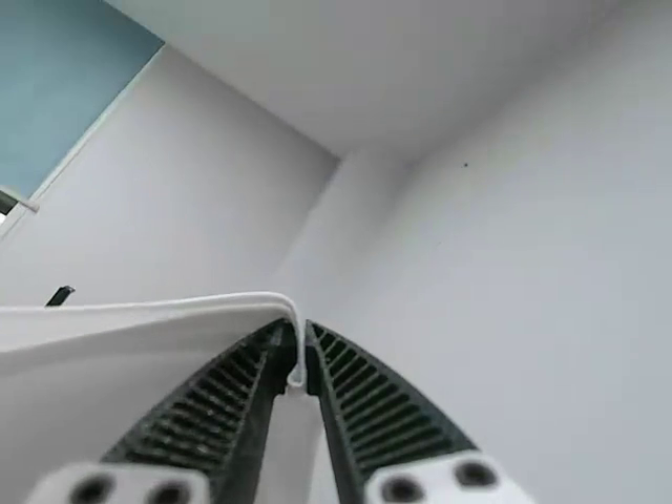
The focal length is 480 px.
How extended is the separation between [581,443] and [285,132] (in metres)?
1.910

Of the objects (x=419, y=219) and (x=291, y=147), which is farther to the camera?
(x=291, y=147)

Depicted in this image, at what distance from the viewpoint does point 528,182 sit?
1.134m

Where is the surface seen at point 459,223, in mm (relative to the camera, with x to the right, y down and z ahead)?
(354, -60, 1304)

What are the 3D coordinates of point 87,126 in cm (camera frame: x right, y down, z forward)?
(-106.1, -51.9, 209.9)

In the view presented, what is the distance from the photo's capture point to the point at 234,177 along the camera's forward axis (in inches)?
84.17

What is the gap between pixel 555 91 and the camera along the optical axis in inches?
51.55

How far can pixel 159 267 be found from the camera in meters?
1.948

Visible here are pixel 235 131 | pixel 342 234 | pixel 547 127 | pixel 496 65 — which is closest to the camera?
pixel 547 127

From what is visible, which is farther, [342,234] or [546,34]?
[342,234]

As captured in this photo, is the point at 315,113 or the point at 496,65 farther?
the point at 315,113

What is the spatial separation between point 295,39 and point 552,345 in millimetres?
1446

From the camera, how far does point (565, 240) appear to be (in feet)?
2.921

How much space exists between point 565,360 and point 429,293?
1.613 feet

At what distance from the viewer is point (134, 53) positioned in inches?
88.42

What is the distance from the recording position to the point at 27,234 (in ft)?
6.106

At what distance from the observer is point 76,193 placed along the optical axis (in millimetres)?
1951

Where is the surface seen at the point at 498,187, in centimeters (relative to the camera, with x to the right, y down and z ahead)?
(44.0, -15.0, 125.0)

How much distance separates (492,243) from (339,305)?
73.4 centimetres

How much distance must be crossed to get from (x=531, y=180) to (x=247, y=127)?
1450 millimetres

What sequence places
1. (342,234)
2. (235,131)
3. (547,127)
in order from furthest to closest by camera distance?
(235,131) > (342,234) > (547,127)

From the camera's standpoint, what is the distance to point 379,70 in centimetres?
169.8

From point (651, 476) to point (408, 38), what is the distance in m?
1.366
